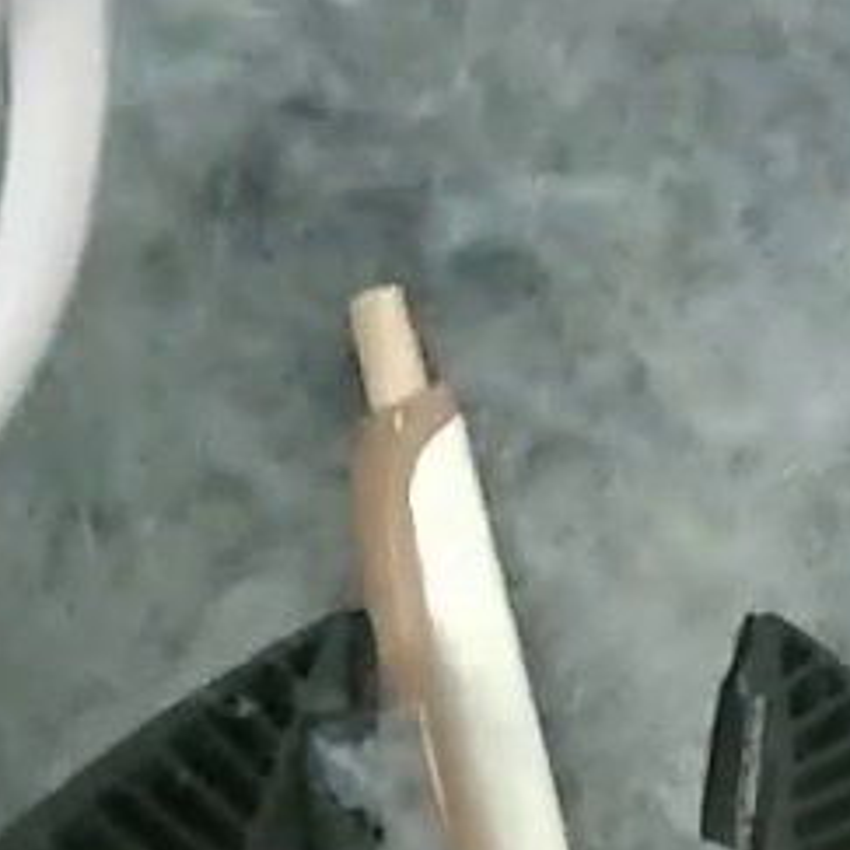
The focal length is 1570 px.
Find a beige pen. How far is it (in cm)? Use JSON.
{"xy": [452, 596], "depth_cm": 15.2}
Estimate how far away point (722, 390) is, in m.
0.167
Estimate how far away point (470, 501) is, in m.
0.154
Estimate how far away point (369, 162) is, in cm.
16.4
